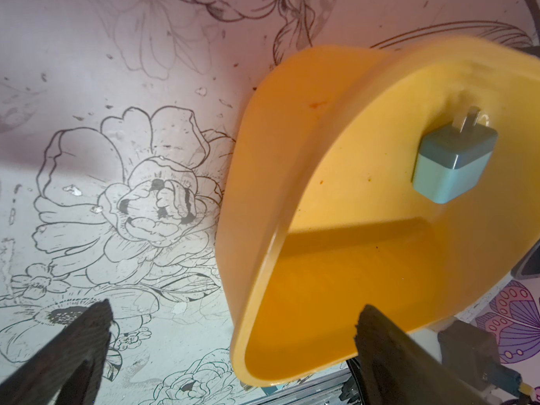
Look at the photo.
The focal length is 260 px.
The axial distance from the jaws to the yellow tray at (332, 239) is 100 mm.
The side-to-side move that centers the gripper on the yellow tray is 76 mm to the right.
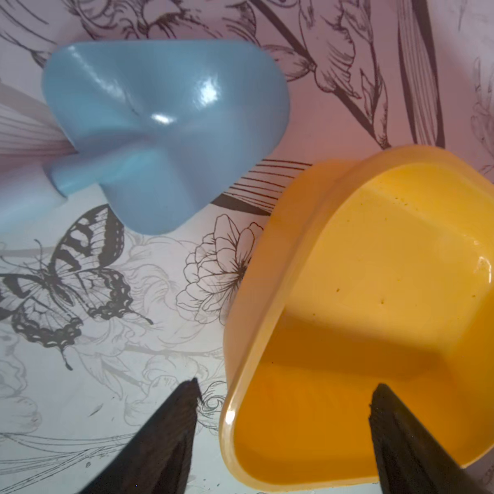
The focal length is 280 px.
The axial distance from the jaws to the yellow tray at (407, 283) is 120 mm.
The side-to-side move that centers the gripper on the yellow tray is 96 mm to the right.
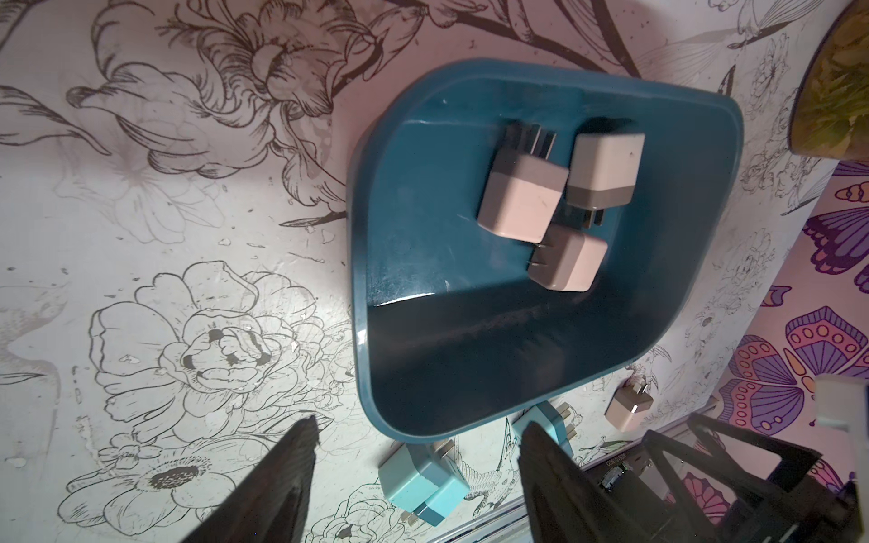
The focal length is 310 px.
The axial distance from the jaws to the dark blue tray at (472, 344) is 110 mm.
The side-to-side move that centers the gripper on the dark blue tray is 37 mm to the right.
